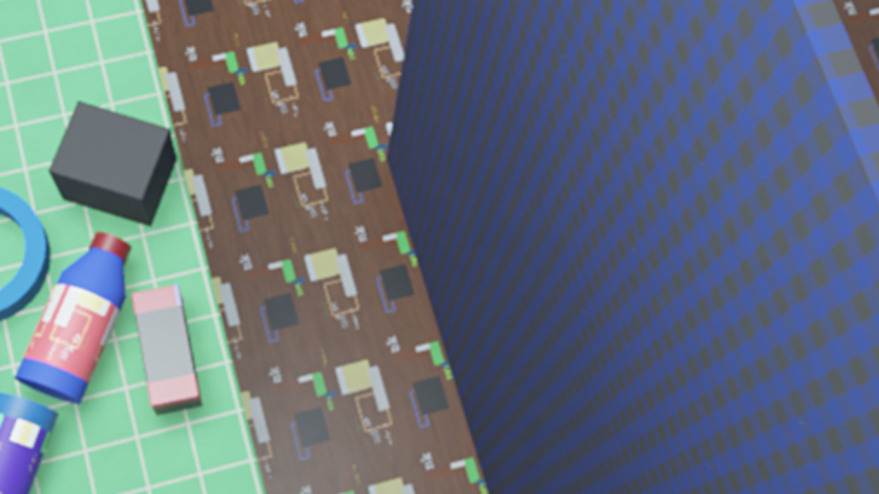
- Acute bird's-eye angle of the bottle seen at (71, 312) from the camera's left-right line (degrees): 72 deg
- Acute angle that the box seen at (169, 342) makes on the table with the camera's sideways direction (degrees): 76 deg
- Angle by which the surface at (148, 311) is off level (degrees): 0 deg
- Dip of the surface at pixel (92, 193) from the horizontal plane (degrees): 89 deg
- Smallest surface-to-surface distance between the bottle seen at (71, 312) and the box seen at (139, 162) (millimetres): 25 millimetres
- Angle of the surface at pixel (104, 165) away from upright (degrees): 90 deg
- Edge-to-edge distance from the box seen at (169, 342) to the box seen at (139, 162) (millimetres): 61 millimetres
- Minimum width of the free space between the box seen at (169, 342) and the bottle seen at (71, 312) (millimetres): 6 millimetres
